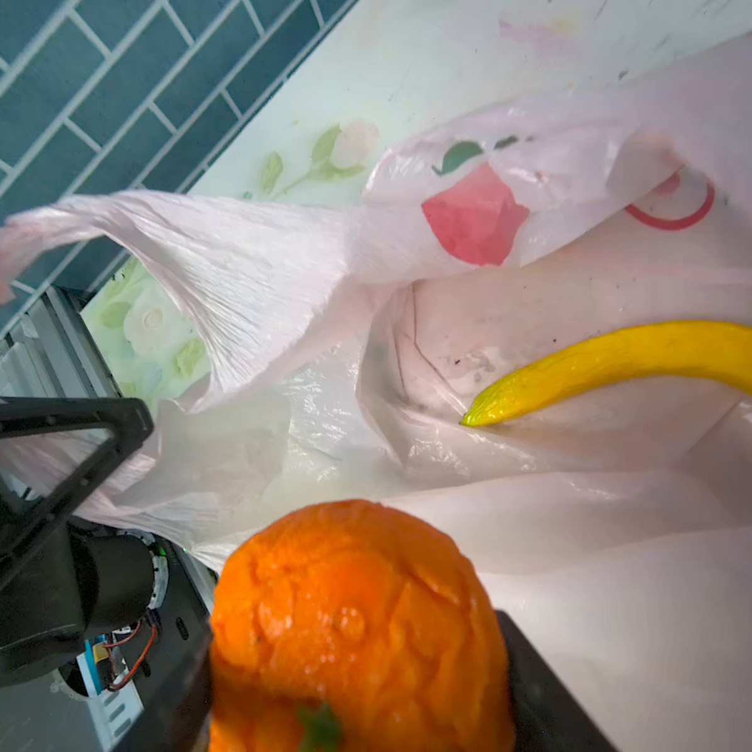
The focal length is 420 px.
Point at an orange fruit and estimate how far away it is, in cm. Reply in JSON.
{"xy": [356, 633], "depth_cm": 7.0}
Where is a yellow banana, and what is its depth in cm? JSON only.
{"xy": [732, 353], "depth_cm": 23.6}
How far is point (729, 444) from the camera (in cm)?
23.5
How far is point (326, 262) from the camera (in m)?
0.158
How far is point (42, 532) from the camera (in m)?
0.153
